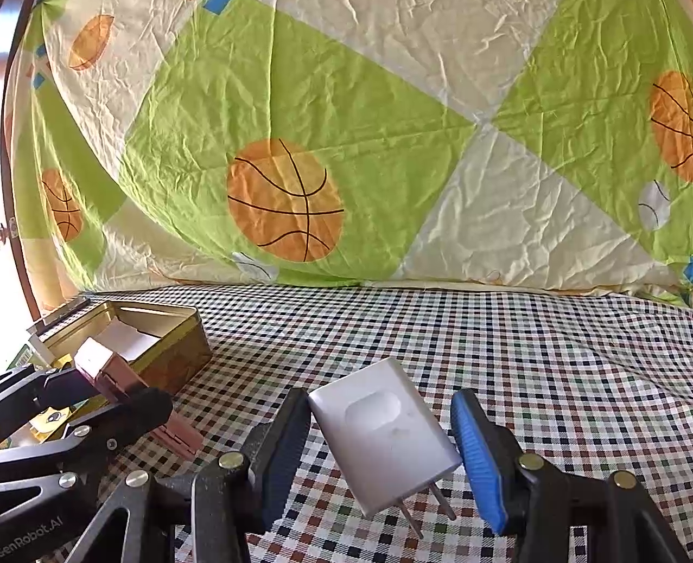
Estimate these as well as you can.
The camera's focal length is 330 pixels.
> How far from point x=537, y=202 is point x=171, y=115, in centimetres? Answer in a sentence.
From point x=171, y=115 to point x=537, y=202 it is 49.0 centimetres.
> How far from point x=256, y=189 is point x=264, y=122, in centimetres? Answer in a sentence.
From point x=264, y=122 to point x=256, y=189 it is 8.6 centimetres.
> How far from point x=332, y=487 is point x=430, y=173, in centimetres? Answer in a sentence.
From point x=430, y=173 to point x=332, y=487 it is 32.0 centimetres.
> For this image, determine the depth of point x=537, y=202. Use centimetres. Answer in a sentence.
The distance between the lens and point x=537, y=202 is 33.3 centimetres.
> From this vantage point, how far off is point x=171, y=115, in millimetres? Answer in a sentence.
The depth of point x=171, y=115 is 380 millimetres.
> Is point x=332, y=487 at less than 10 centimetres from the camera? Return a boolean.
False
